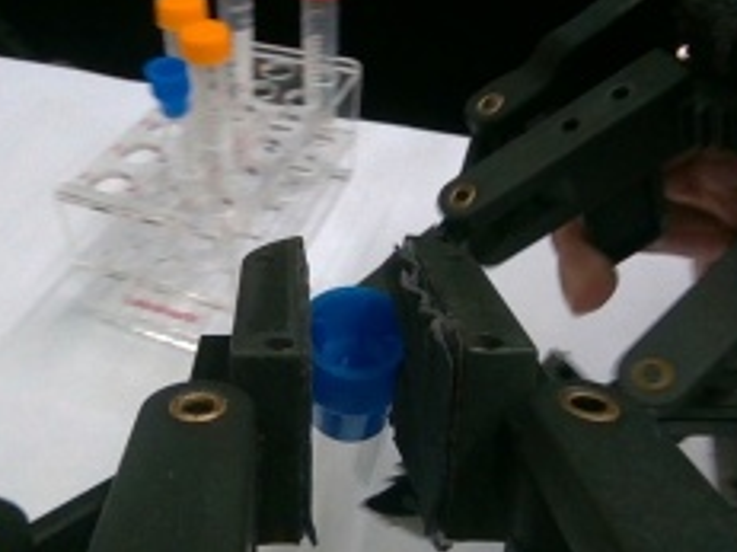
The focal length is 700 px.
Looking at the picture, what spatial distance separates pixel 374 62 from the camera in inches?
36.14

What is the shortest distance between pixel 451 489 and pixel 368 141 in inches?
14.92

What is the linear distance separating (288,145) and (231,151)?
0.086 ft

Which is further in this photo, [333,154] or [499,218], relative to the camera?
[333,154]

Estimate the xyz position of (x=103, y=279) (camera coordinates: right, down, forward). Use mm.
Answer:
(-132, 2, 332)

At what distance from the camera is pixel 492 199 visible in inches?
5.58

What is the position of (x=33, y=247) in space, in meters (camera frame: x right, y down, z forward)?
(-0.176, -0.015, 0.347)

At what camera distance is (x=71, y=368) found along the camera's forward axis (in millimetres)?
291

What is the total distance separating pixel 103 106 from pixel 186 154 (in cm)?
20.1

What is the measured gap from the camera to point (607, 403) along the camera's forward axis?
2.88 inches

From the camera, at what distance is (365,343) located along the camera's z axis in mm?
91

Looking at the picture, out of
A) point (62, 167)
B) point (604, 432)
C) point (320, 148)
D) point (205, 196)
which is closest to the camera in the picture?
point (604, 432)

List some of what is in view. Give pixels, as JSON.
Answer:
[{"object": "blue cap", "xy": [352, 355]}]

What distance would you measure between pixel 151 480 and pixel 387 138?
1.327 ft

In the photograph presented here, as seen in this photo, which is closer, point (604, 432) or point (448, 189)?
point (604, 432)

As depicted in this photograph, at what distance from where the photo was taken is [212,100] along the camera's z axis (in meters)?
0.29

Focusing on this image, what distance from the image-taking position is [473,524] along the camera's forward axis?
81mm

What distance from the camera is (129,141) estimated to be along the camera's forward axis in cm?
30.2
